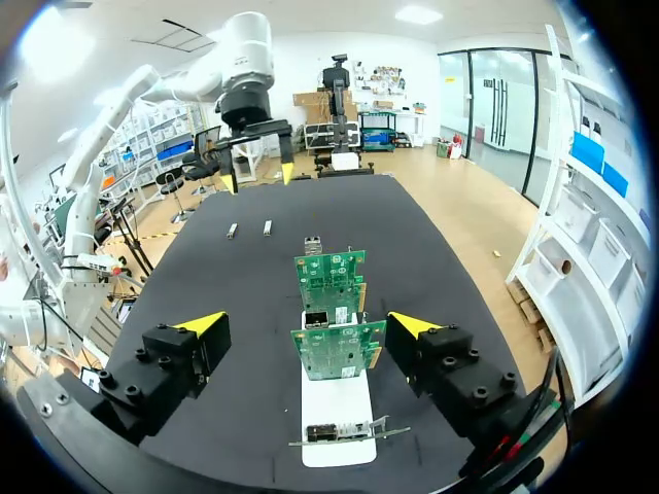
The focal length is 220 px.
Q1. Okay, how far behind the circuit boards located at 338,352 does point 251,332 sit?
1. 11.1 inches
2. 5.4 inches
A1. 2. 5.4 inches

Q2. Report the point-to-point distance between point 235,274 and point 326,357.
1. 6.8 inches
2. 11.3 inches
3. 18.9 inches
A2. 2. 11.3 inches

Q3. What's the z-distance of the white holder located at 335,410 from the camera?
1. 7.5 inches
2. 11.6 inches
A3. 1. 7.5 inches

